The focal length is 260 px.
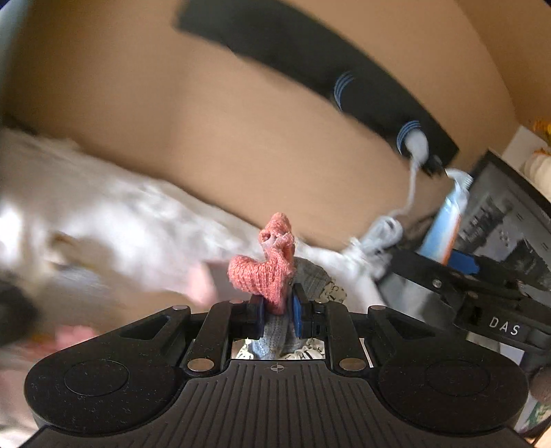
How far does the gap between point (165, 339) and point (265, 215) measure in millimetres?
368

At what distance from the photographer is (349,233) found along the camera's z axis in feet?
1.670

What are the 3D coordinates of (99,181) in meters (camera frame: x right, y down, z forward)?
(-0.219, -0.058, 0.259)

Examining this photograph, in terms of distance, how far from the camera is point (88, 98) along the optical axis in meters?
0.226

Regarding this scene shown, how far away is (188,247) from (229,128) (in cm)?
16.9

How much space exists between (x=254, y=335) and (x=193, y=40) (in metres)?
0.299

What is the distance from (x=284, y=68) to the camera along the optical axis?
26.2cm

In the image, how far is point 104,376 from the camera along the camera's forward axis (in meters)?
0.048

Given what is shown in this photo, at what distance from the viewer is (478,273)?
17.4 cm

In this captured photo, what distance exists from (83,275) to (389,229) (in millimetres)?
500

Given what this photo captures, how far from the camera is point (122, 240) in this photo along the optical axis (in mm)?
282

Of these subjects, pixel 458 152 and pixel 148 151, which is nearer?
pixel 148 151

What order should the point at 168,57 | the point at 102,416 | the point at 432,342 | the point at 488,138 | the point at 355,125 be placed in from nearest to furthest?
the point at 102,416
the point at 432,342
the point at 168,57
the point at 355,125
the point at 488,138

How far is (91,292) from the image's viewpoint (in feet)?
0.799

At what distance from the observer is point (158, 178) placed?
336mm

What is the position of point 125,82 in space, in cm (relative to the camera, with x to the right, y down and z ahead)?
(-18.3, -17.6, 23.3)

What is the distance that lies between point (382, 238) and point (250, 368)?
46.8 centimetres

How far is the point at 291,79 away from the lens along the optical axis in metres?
0.283

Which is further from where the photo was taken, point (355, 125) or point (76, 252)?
point (355, 125)

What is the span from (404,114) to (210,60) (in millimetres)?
280

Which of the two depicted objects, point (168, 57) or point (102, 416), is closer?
point (102, 416)

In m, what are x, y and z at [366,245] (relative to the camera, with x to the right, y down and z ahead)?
(0.175, 0.034, 0.484)

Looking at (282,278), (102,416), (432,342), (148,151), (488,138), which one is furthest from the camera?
(488,138)
